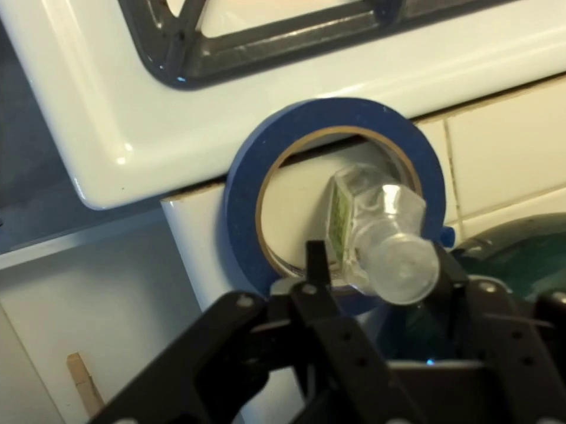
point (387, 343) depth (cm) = 21.8
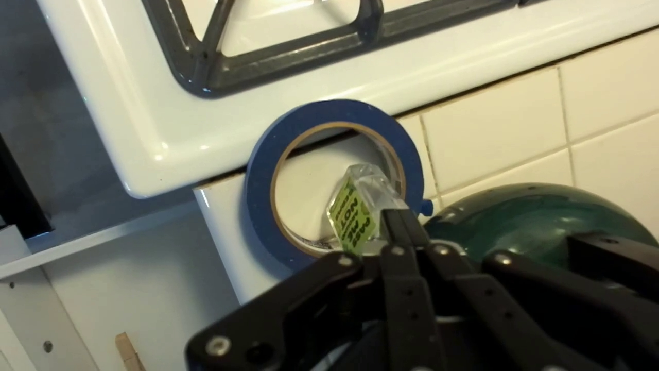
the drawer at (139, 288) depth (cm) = 40.2
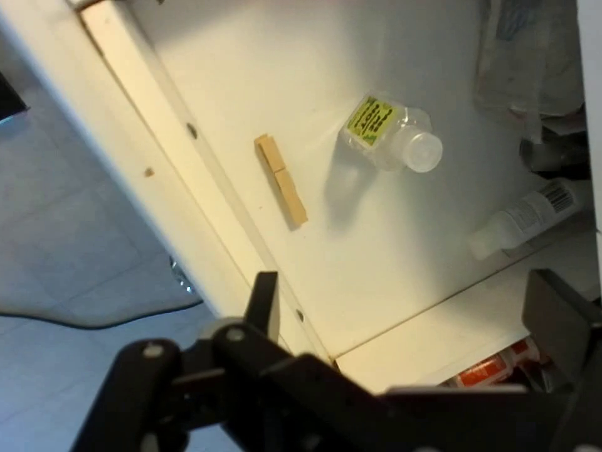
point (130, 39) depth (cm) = 22.4
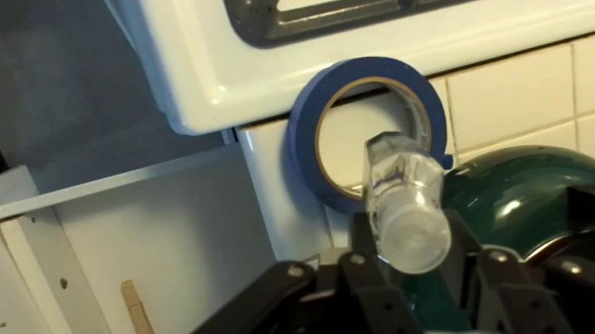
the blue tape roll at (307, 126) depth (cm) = 27.1
